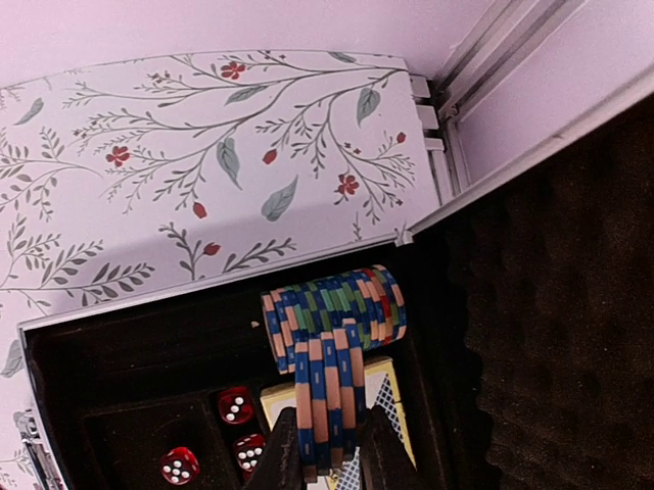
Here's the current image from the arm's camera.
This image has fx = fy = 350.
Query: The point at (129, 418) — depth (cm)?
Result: Close to 14.8 cm.
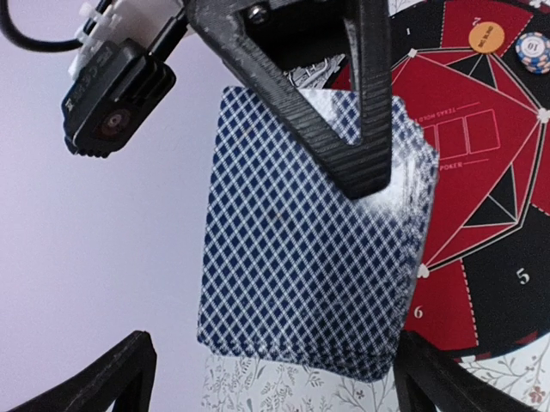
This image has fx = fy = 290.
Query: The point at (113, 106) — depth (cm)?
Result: Close to 10.0 cm.
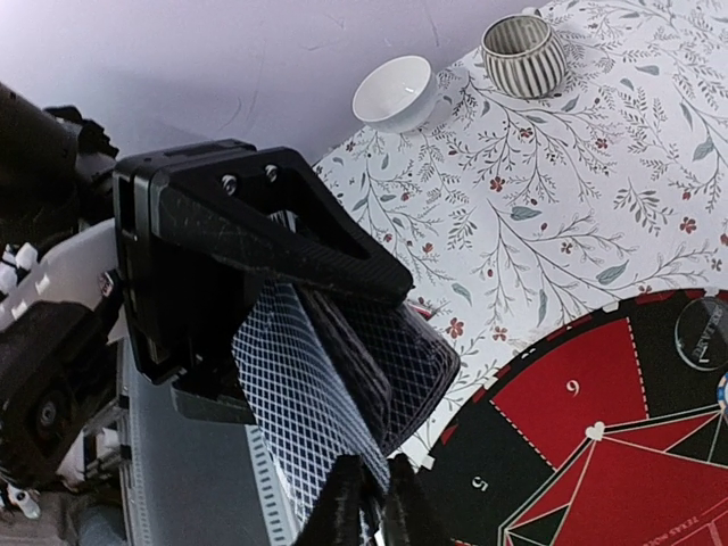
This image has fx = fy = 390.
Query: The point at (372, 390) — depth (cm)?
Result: Close to 10.2 cm.
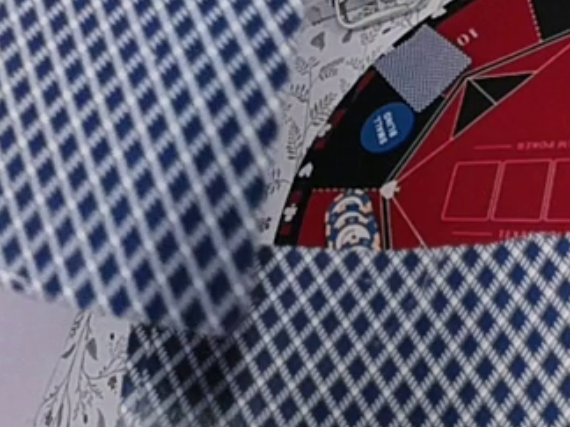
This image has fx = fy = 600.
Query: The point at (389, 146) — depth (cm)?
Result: Close to 46.1 cm.
